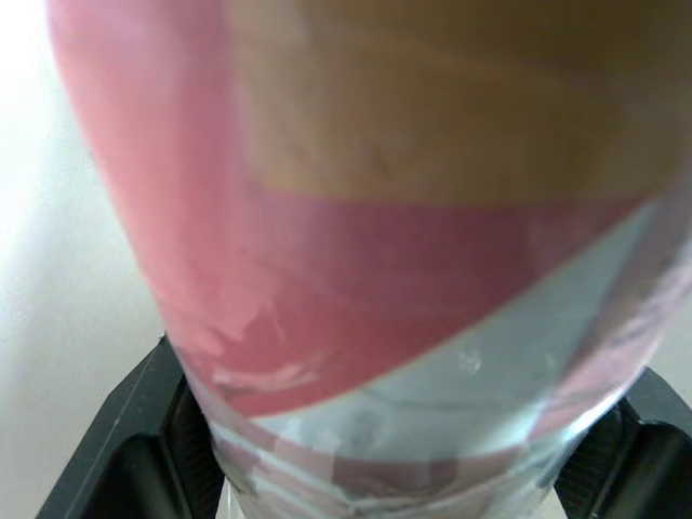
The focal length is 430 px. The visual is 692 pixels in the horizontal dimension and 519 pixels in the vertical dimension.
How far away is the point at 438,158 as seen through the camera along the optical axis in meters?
0.06

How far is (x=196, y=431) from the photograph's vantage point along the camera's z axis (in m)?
0.07

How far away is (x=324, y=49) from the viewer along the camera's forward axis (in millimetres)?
76

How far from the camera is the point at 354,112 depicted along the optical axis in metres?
0.10

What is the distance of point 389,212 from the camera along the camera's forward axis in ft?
0.26

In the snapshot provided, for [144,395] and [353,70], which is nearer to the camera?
[144,395]

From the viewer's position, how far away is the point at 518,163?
0.07m

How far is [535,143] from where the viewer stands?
0.08 metres

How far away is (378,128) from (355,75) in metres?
0.01

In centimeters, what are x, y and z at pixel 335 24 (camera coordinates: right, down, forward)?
(-0.2, -4.0, 7.1)

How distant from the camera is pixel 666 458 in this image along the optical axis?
64 millimetres

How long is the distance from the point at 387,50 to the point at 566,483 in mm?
75

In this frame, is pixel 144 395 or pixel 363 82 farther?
pixel 363 82

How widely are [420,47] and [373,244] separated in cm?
3.1

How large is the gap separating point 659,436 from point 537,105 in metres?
0.06

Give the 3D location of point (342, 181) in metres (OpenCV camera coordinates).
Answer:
(-0.001, -0.018, 0.098)

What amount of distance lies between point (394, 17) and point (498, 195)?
3.5cm

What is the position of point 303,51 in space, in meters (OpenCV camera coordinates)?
(-0.008, -0.039, 0.079)

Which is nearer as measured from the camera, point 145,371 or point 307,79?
point 145,371

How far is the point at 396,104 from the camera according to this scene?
0.09 m
